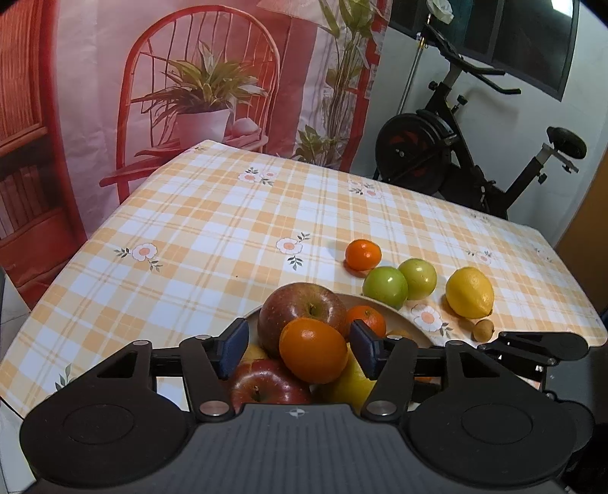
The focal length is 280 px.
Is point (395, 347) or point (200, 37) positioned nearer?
point (395, 347)

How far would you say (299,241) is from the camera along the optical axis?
13.40 inches

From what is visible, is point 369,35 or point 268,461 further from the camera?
point 369,35

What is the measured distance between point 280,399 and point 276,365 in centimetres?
2.1

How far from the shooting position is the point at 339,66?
0.75 meters

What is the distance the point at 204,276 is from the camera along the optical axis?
0.27 metres

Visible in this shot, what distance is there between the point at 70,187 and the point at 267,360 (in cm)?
51.0

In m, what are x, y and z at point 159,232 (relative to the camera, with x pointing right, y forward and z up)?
(-0.164, 0.309, 0.030)

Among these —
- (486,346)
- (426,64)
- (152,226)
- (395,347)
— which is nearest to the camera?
(395,347)

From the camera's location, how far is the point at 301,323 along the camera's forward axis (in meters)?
0.15

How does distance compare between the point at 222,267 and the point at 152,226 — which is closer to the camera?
the point at 222,267

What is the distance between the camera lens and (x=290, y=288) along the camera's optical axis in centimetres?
20.0

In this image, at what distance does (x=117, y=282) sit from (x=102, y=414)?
23.7 centimetres

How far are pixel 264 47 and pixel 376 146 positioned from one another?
44.01 inches

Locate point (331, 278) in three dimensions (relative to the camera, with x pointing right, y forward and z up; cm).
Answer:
(3.7, 30.2, -2.2)

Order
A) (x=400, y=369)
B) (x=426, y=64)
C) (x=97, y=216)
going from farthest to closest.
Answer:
(x=426, y=64), (x=97, y=216), (x=400, y=369)

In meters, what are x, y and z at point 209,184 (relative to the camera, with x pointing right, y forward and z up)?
(-0.134, 0.410, 0.111)

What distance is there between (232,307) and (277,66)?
632mm

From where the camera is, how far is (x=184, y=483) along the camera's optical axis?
3.5 centimetres

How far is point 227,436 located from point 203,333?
188 mm

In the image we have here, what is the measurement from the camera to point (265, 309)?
192 mm

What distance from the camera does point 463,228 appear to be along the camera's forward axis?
1.495 ft

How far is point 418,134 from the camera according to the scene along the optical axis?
1.24 meters
